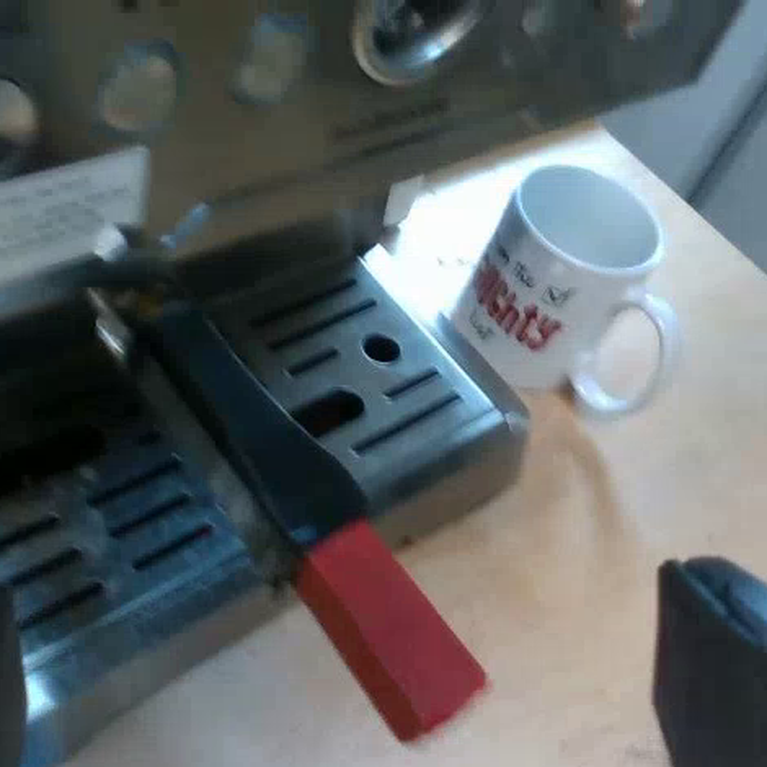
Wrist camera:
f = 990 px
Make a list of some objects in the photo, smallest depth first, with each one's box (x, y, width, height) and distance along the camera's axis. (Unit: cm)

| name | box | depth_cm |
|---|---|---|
| red and black brush | [142, 304, 343, 437] | 21.9 |
| white mug | [450, 165, 231, 250] | 55.8 |

